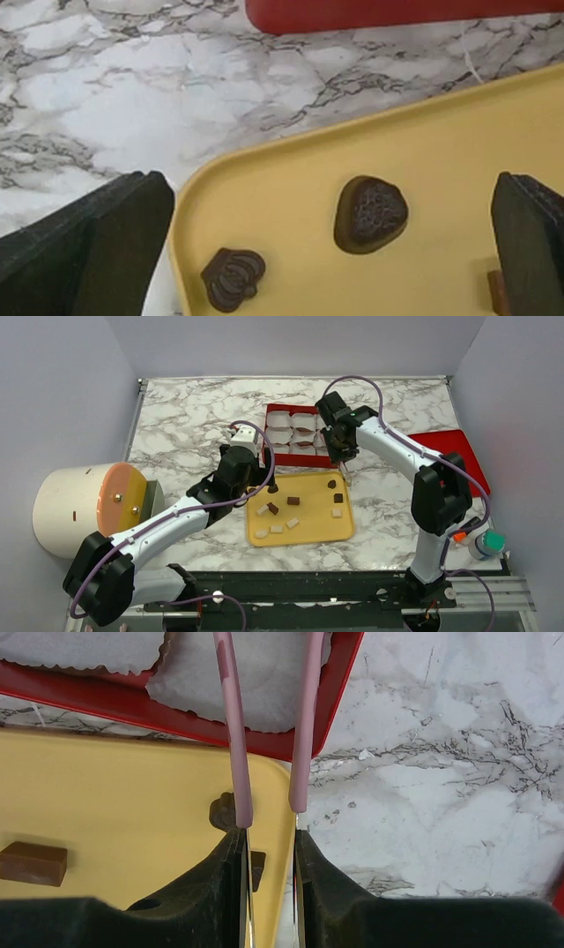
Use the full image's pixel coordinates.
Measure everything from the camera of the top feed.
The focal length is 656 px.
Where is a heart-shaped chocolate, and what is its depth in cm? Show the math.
Pixel: (371, 213)
Edges: (371, 177), (371, 252)
Span in the image = 252 − 177 = 75 px
Actual span ≈ 3.1 cm
Depth = focal length × actual span ÷ span in the image = 656 × 3.1 ÷ 75 = 27.1 cm
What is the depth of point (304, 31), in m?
0.293
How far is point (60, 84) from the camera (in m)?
0.275
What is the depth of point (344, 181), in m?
0.283
